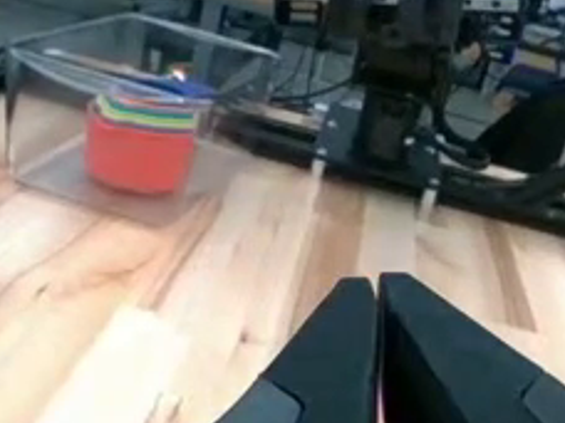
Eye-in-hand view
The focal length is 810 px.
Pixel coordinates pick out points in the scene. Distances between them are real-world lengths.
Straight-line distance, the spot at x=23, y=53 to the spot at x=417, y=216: 37 cm.
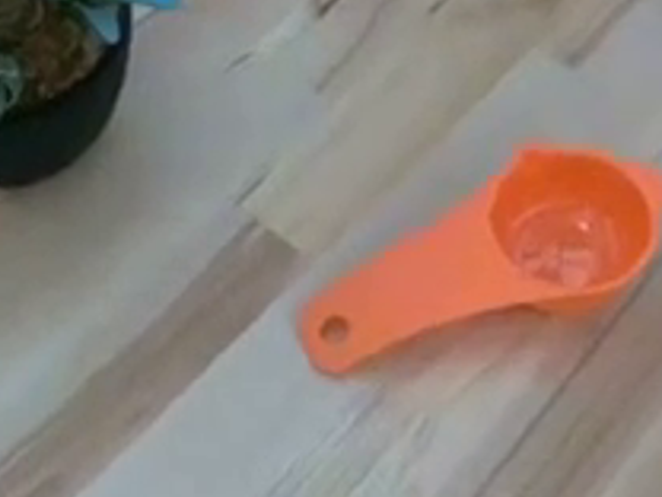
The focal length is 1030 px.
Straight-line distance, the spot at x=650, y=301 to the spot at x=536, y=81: 11 cm.
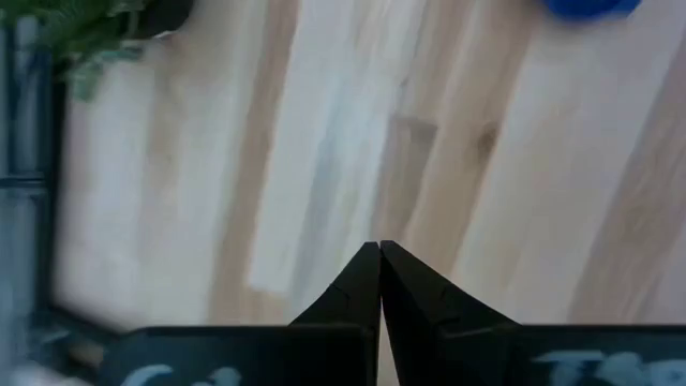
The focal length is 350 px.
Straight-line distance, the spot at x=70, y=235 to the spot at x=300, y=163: 28 cm.
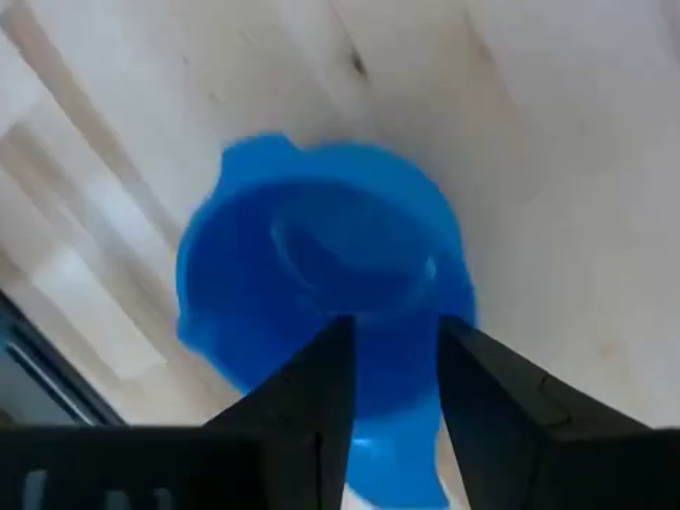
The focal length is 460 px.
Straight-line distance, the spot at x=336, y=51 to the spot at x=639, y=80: 8 cm.
